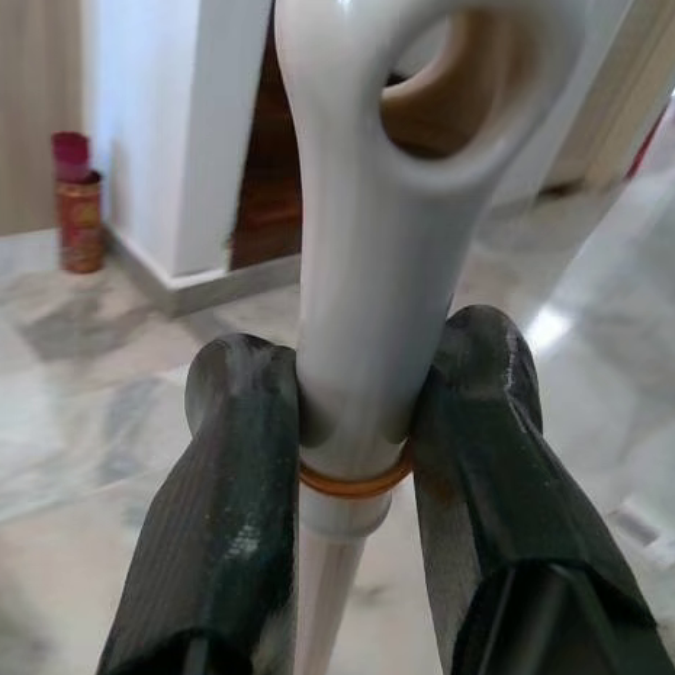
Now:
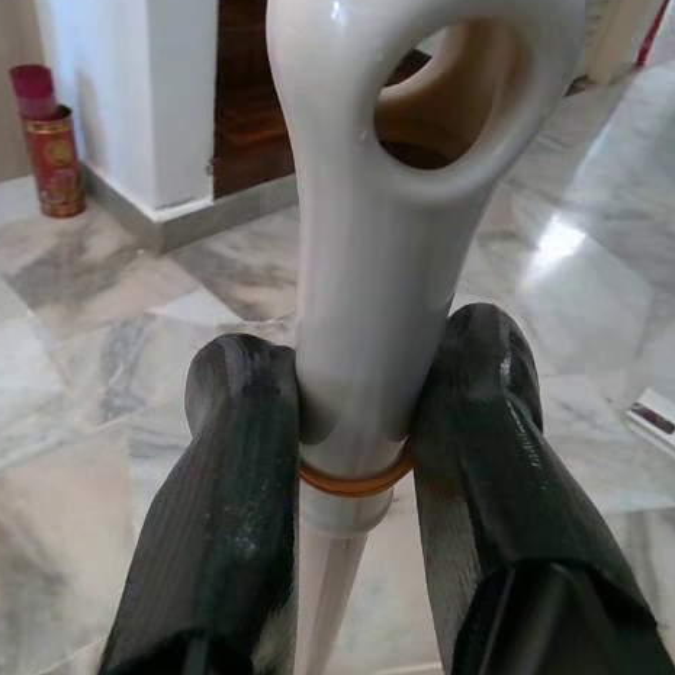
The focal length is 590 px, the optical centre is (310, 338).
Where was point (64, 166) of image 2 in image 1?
[89, 226]
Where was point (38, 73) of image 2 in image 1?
[76, 140]
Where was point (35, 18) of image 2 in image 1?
[80, 88]
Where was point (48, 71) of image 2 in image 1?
[86, 140]
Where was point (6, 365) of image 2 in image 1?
[11, 417]
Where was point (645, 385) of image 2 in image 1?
[627, 491]
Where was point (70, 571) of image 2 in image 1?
[57, 638]
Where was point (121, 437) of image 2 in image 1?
[117, 502]
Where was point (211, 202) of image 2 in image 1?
[225, 274]
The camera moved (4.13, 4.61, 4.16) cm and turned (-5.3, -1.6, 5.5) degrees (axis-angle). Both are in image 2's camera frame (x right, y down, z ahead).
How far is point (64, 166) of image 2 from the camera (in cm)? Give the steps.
In image 1: (89, 226)
Lens distortion: small
Without the rotation = (89, 226) rotated by (5.3, 1.6, -5.5) degrees = (91, 191)
Parallax in x = 91 - 64 = 27 px
Pixels from centre = 91 - 310 = -219 px
Depth = (focal length × move right - pixels from centre × move ahead) / parallax = (590 × 4.13 - (-219) × 4.16) / 27 = (2436.7 - (-911.04)) / 27 = 3347.74 / 27 = 124.0 cm
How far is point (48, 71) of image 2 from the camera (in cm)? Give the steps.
In image 1: (86, 140)
Lens distortion: small
Without the rotation = (86, 140) rotated by (5.3, 1.6, -5.5) degrees = (76, 102)
Parallax in y = 102 - 71 = 31 px
Pixels from centre = 102 - 338 = -236 px
Depth = (focal length × move down - pixels from centre × move ahead) / parallax = (590 × 4.61 - (-236) × 4.16) / 31 = (2719.9 - (-981.76)) / 31 = 3701.66 / 31 = 119.4 cm
